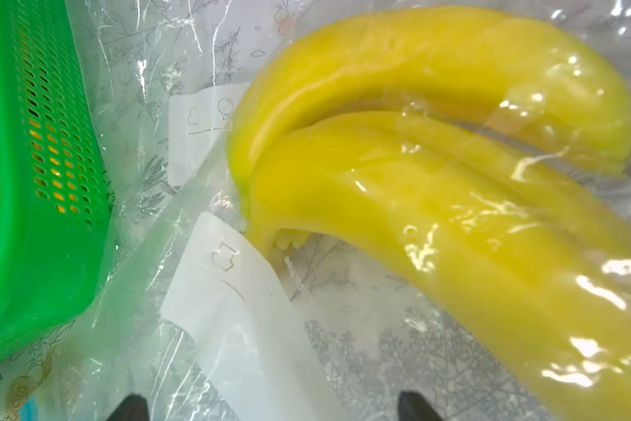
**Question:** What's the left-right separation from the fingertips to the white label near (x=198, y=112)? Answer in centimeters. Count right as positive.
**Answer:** -5

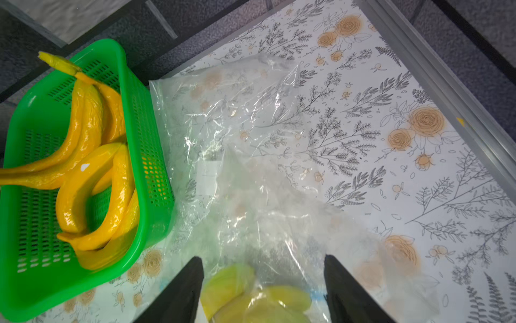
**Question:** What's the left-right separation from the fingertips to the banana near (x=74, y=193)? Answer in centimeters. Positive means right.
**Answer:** -32

